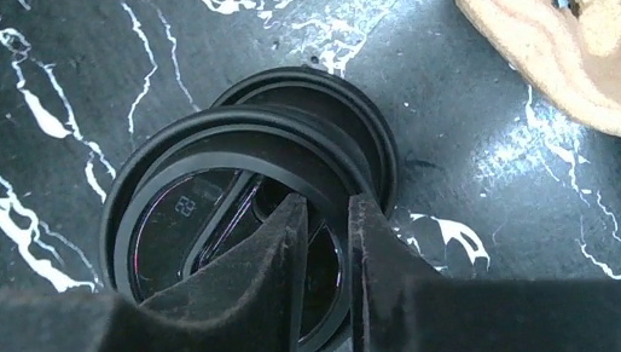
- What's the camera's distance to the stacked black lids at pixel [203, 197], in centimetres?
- ~16.3 centimetres
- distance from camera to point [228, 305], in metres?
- ~0.076 metres
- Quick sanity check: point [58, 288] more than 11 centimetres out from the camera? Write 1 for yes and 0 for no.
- 1
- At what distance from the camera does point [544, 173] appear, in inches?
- ~8.2 inches
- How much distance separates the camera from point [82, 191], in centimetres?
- ~25.5 centimetres
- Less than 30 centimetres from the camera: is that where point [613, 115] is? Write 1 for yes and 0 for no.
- 1
